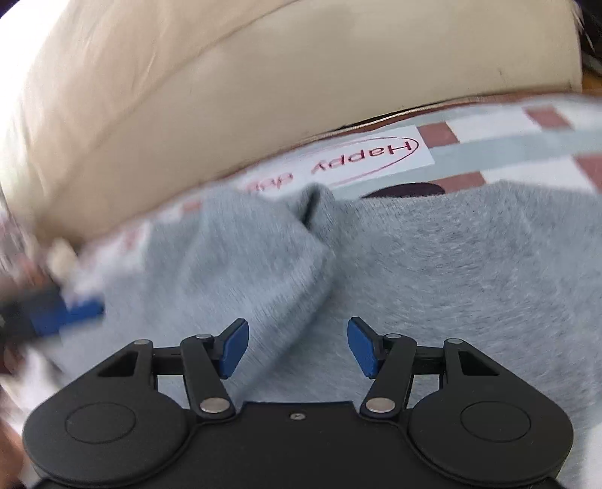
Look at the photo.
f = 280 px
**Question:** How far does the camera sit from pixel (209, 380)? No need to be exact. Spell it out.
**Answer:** Seven centimetres

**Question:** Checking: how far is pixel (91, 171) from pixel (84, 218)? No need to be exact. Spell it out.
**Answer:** Nineteen centimetres

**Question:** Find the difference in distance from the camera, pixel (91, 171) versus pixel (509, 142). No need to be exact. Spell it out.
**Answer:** Twenty-five centimetres

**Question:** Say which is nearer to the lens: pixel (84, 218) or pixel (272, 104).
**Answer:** Pixel (272, 104)

